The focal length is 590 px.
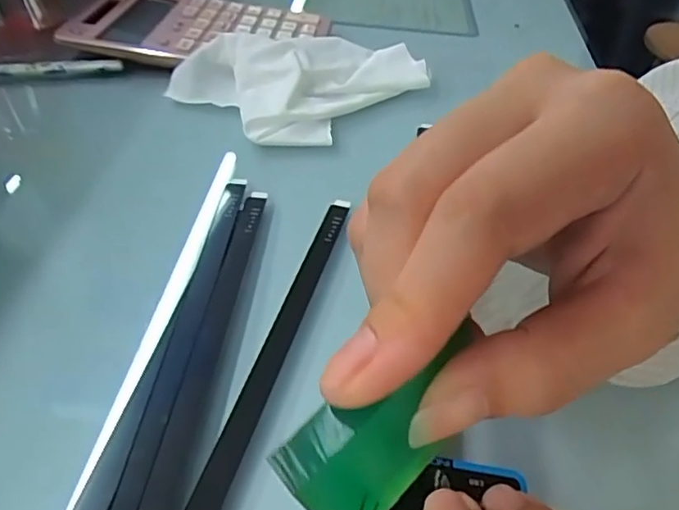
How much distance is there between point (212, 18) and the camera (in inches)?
17.73

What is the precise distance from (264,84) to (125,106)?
10.9cm

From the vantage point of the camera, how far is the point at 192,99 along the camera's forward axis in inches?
15.03

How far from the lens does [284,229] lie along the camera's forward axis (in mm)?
299

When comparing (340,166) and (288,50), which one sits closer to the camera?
(340,166)

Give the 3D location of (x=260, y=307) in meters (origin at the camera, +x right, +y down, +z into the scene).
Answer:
(-0.034, 0.022, 0.258)

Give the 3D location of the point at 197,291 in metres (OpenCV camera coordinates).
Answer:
(-0.061, 0.016, 0.261)

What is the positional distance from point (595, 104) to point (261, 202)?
0.212 m

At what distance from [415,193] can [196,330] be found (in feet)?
0.491

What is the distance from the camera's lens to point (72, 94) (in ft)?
1.332

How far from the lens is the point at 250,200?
0.310 metres

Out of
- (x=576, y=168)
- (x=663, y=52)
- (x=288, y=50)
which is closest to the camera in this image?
(x=576, y=168)

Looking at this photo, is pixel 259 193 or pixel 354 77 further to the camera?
pixel 354 77

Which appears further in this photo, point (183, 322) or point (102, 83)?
point (102, 83)

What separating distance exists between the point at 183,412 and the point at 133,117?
27.3cm

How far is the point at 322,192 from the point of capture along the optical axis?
0.320 m

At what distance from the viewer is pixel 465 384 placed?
0.123 metres

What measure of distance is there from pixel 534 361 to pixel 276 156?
0.819 feet

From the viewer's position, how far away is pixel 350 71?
0.395 metres

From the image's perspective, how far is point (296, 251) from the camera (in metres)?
0.286

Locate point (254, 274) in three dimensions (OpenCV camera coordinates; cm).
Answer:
(-3.9, 0.9, 27.4)

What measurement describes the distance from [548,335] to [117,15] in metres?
0.442

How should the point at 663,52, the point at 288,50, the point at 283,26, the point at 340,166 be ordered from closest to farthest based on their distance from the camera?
1. the point at 340,166
2. the point at 288,50
3. the point at 283,26
4. the point at 663,52
